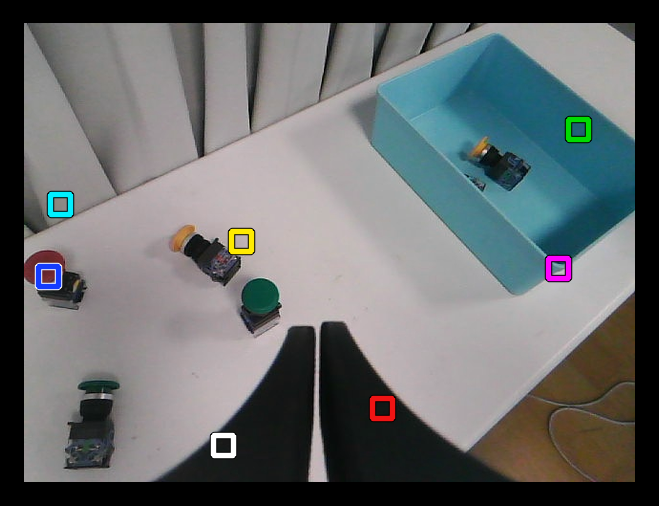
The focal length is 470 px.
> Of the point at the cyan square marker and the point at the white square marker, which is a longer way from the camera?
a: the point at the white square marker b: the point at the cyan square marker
b
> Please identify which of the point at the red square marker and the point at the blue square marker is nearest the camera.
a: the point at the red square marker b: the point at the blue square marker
a
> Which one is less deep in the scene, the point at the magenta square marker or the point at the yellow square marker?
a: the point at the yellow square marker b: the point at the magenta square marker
b
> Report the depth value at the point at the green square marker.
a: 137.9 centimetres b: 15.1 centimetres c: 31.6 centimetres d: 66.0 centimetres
d
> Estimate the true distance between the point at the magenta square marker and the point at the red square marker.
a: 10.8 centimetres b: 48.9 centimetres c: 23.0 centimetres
b
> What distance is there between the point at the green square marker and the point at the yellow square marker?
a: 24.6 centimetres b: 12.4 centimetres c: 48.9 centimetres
c
